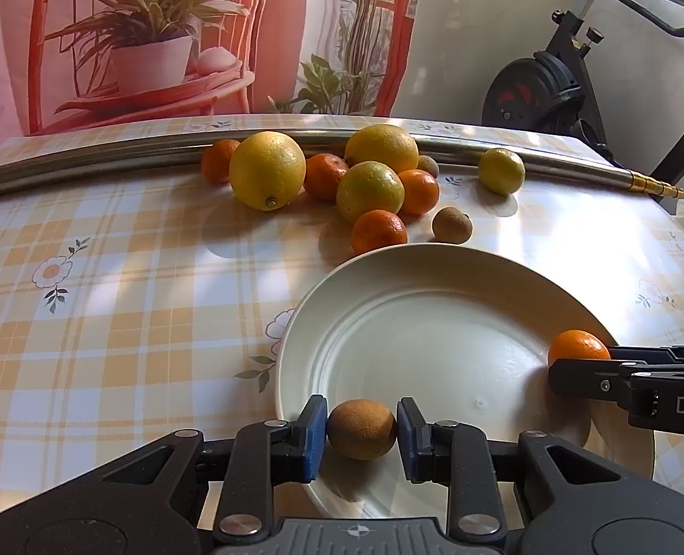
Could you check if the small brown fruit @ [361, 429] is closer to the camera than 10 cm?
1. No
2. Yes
1
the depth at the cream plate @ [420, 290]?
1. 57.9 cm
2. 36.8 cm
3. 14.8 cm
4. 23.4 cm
4
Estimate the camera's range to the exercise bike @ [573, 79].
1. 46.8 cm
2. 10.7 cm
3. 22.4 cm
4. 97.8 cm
4
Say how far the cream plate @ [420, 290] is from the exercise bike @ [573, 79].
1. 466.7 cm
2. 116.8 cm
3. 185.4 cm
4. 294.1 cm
2
